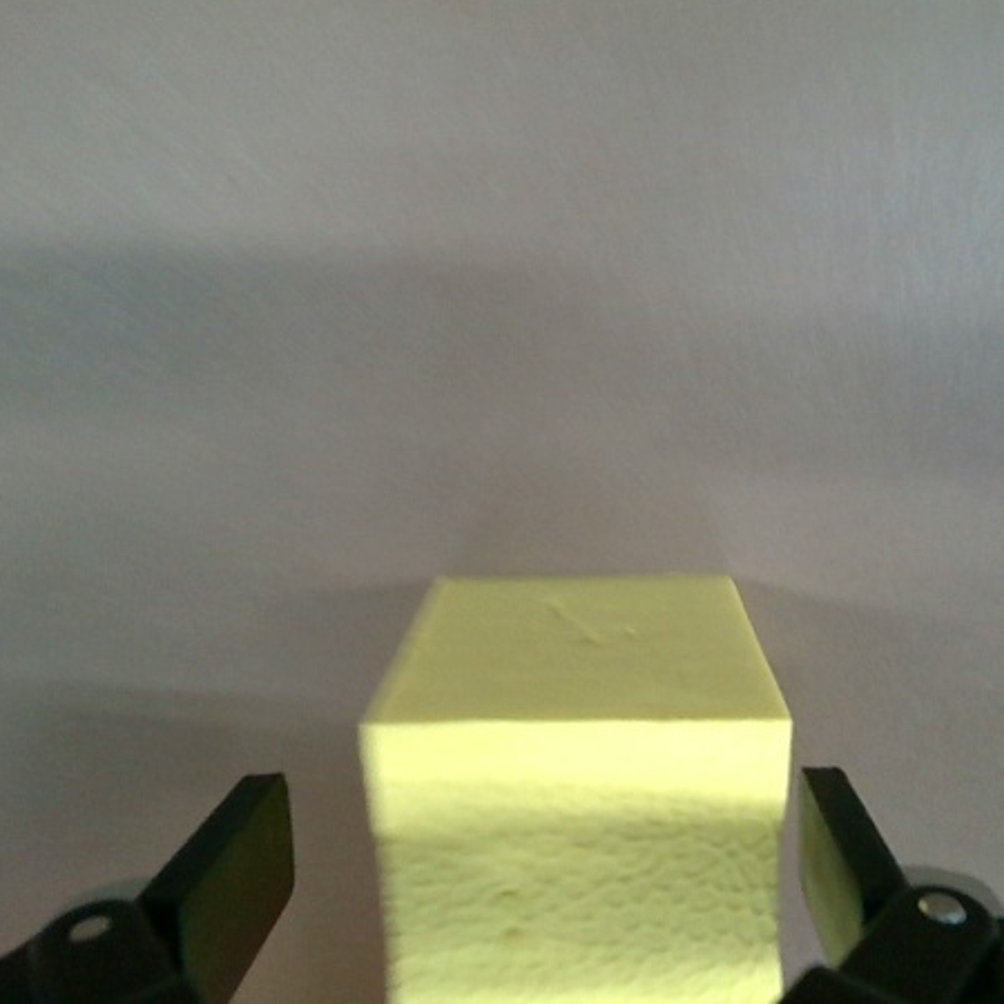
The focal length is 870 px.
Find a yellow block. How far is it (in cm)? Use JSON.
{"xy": [576, 741], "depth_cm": 12.1}
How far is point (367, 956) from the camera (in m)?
0.203
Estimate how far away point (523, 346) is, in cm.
17.4
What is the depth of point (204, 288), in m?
0.172
